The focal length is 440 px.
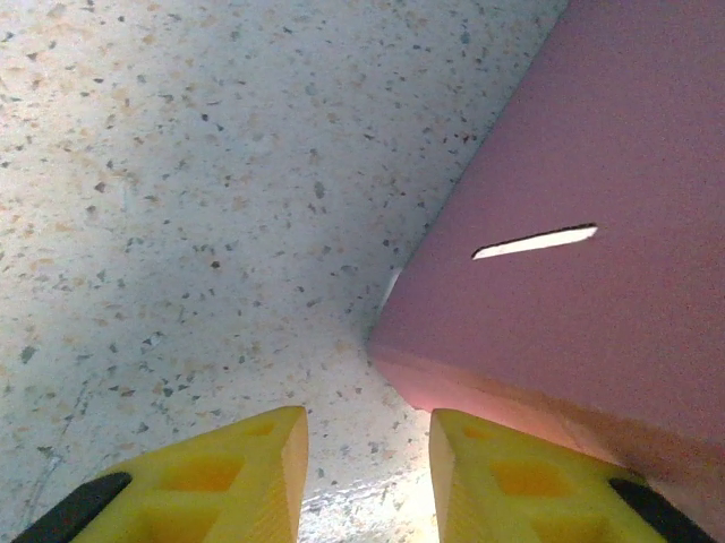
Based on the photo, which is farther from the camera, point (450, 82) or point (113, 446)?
point (450, 82)

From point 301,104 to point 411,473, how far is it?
0.437 feet

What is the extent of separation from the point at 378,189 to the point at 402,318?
48mm

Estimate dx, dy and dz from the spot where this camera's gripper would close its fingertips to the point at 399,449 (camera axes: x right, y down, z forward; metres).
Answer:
(0.012, 0.029, 0.062)

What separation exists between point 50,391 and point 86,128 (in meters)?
0.074

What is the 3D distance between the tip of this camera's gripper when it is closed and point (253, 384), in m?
0.057

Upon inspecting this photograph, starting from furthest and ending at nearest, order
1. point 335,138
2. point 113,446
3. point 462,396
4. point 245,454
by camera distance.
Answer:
point 335,138, point 113,446, point 462,396, point 245,454

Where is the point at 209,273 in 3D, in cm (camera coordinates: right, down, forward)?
(-4.7, 0.1, 13.5)

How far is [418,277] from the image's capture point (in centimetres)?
14.2

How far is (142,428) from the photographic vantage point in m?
0.127

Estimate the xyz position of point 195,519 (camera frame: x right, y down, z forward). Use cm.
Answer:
(-2.2, 3.3, 5.8)

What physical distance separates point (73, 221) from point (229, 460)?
9.1 centimetres

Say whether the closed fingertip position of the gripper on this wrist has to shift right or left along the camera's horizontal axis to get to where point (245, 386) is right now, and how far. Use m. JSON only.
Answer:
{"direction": "left", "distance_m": 0.038}

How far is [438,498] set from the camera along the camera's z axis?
3.36 inches

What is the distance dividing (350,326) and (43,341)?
89mm

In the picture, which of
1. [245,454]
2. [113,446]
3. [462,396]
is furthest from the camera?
[113,446]

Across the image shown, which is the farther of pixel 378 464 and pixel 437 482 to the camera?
pixel 378 464

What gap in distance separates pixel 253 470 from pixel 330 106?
0.120 meters

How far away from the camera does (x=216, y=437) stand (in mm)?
76

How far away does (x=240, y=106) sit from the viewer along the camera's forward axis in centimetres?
13.9

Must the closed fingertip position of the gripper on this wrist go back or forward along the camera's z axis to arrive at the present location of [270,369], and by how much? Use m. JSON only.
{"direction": "forward", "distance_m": 0.047}

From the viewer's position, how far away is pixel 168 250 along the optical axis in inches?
5.14

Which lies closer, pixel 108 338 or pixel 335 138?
pixel 108 338

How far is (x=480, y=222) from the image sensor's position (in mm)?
128

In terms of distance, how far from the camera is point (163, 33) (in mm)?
132

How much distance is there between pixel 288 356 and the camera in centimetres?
14.2

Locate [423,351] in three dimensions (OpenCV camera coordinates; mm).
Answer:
(15, 21, 113)
